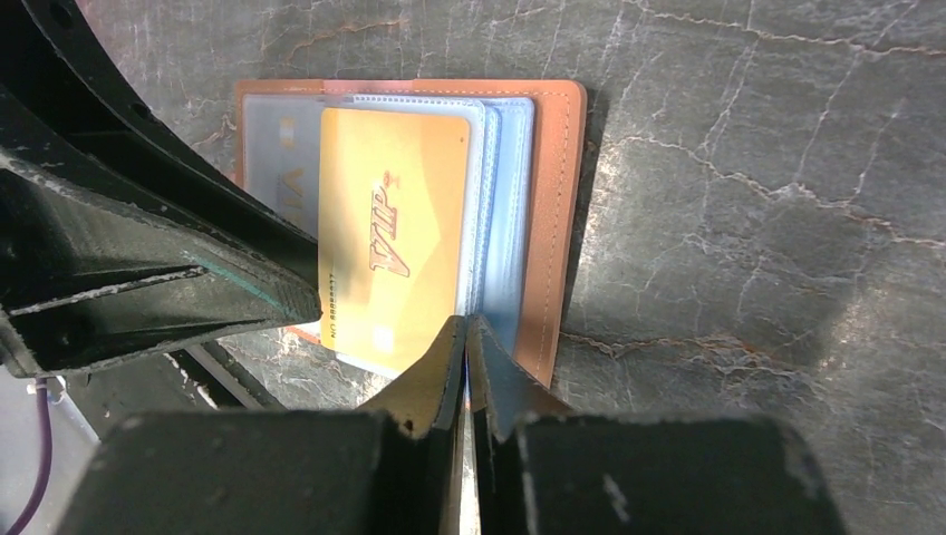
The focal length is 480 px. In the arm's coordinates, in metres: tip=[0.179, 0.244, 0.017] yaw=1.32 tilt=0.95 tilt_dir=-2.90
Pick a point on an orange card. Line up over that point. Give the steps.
Orange card: pixel (392, 250)
Where the gripper would land: (483, 319)
Error right in the image: about -0.026 m
Error up in the image: about 0.023 m
Image right, in the arm's axes = (cos(yaw), sin(yaw)) = (cos(1.32), sin(1.32)) = (0.248, 0.969)
Image up, in the arm's axes = (-sin(yaw), cos(yaw)) = (-0.969, 0.248)
Move = error right * image right + error up * image up = -0.026 * (0.248, 0.969) + 0.023 * (-0.969, 0.248) = (-0.029, -0.019) m
New position = tip + move = (0.179, 0.244) + (-0.029, -0.019) = (0.150, 0.225) m
Distance to move = sqrt((-0.029)^2 + (-0.019)^2) = 0.035 m
Lined up to begin with (within 0.02 m)? 0.035 >= 0.02, so no
